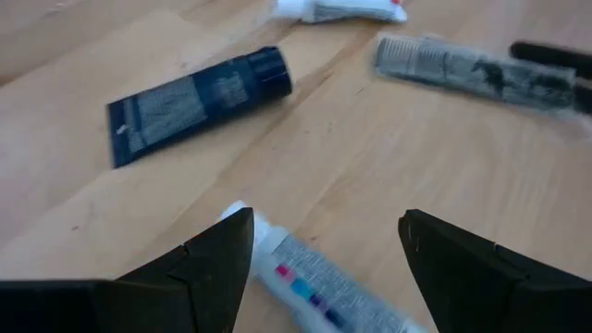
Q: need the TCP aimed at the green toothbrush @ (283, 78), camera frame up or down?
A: I can't see the green toothbrush here.
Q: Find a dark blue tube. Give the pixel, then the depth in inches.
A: (193, 92), 7 inches
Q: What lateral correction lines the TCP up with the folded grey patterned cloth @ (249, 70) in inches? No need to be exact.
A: This photo doesn't show any folded grey patterned cloth.
